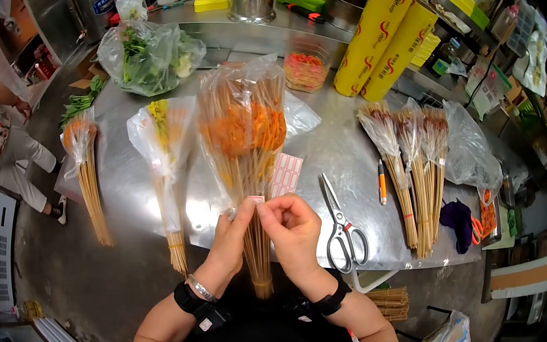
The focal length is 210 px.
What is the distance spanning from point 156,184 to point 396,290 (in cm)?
95.0

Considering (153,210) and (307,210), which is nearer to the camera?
(307,210)

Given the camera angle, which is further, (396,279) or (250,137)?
(396,279)

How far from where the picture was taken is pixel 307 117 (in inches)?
20.87

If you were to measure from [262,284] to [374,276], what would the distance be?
0.61 m

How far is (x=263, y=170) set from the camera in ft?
0.84

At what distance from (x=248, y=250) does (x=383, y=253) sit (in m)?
0.32

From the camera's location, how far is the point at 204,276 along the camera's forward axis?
25.5 centimetres

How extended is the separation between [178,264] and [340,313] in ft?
0.95

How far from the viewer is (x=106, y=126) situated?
457 mm

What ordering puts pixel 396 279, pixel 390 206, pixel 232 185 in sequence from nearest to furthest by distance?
pixel 232 185, pixel 390 206, pixel 396 279

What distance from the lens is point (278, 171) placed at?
0.46m

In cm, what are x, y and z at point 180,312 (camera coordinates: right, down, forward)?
(-13.5, 21.1, 23.5)

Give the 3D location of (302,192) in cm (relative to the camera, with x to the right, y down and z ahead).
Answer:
(6.4, 4.7, 45.2)

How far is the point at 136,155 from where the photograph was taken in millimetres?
437

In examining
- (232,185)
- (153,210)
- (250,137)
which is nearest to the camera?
(250,137)

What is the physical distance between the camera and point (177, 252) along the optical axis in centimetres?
33.6

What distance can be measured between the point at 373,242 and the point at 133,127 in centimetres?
62.5

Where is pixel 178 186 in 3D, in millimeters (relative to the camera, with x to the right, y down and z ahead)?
(-189, 31, 383)

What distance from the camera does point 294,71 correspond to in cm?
52.5

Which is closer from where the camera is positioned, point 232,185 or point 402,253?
point 232,185

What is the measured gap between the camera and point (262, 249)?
1.022 feet

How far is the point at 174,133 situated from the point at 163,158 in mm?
64
